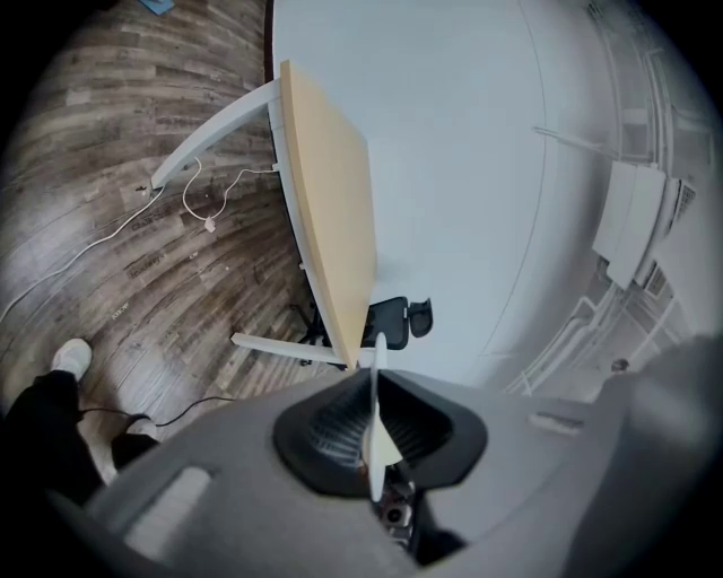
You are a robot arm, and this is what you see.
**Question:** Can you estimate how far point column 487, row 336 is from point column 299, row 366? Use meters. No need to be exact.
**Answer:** 2.25 meters

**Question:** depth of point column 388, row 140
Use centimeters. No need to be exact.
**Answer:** 93 centimeters

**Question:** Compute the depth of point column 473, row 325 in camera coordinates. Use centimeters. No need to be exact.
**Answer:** 171 centimeters

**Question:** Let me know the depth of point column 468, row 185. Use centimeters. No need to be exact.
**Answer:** 102 centimeters

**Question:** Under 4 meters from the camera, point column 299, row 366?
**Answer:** yes

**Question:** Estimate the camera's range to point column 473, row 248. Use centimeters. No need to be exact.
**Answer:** 127 centimeters

